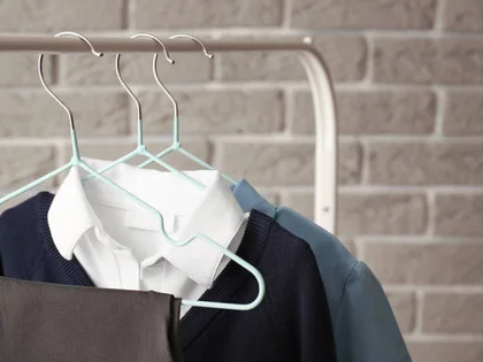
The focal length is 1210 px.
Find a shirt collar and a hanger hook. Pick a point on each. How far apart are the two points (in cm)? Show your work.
Shirt collar: pixel (170, 198), depth ≈ 139.2 cm
Hanger hook: pixel (46, 85), depth ≈ 134.1 cm
Difference in the image plane ≈ 18.5 cm
Depth difference = 139.2 − 134.1 = 5.1 cm
Straight-line distance = √(difference in the image plane² + depth difference²) = √(18.5² + 5.1²) = 19.2 cm
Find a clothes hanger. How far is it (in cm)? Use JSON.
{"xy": [105, 181], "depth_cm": 125.1}
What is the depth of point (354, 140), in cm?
192.5
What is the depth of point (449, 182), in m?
1.95
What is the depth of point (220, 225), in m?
1.27
